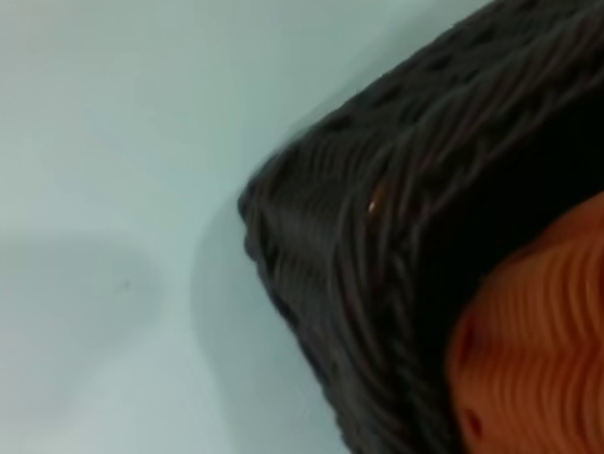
Question: Does pixel (x=182, y=99) sit beyond the 50 centimeters mark from the camera? (yes/no)
Answer: no

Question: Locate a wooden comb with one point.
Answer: not in view

Question: When you look at this picture and think about how far things are from the camera, which would you say is nearer, the brown basket at (x=398, y=253) or pixel (x=125, y=389)?
Answer: the brown basket at (x=398, y=253)

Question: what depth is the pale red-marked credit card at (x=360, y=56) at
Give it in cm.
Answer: not found

